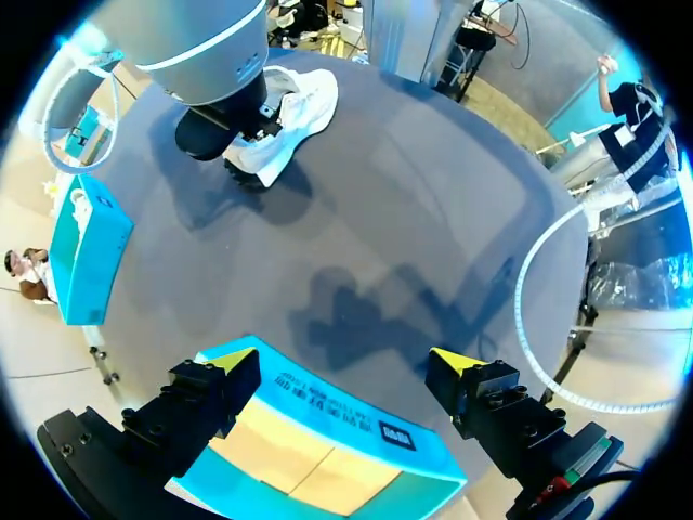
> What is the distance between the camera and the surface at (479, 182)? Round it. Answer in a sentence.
The z-distance from the camera to the surface at (479, 182) is 36 centimetres.
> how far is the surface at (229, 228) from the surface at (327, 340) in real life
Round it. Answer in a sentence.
From the surface at (327, 340) to the surface at (229, 228) it is 25 centimetres.
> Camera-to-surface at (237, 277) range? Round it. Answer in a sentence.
The surface at (237, 277) appears at a camera distance of 35 centimetres.
